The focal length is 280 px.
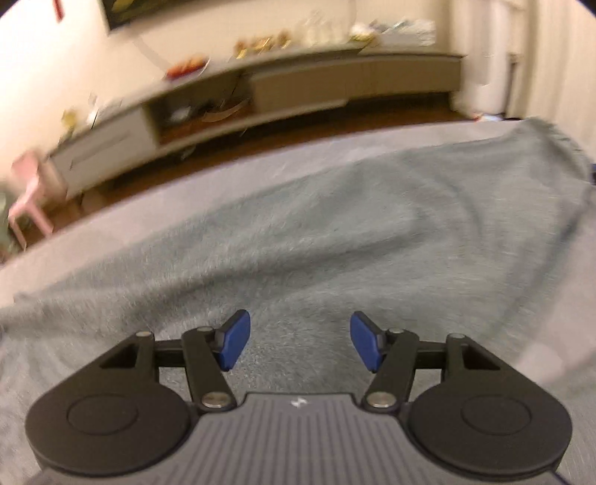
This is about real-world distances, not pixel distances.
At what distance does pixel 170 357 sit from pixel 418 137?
0.337 metres

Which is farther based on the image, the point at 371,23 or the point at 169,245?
the point at 371,23

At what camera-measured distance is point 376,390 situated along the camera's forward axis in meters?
0.064

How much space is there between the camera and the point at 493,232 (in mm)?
188

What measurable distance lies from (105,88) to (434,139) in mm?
1648

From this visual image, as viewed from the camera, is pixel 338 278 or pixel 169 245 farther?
pixel 169 245

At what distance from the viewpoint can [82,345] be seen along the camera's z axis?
0.170 metres

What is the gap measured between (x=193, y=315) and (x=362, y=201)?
16.3cm

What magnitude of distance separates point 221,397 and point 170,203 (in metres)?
0.261

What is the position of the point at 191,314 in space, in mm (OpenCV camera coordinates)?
(-79, 42, 185)

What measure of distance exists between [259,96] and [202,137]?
1.076 feet

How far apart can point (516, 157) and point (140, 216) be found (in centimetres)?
46.0

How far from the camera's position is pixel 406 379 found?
2.60 inches

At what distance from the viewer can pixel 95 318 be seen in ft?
0.613

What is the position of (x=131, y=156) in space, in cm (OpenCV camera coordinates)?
(-82.4, -47.8, 110.5)

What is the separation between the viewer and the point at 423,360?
86 millimetres

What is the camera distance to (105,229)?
268mm

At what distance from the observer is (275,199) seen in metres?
0.248

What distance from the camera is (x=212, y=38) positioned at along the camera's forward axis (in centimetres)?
104.6

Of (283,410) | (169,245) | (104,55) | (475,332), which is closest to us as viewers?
(283,410)

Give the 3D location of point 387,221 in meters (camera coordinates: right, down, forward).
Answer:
(0.069, -0.027, 0.212)

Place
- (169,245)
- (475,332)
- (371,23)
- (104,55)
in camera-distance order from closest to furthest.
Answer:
(475,332), (169,245), (104,55), (371,23)
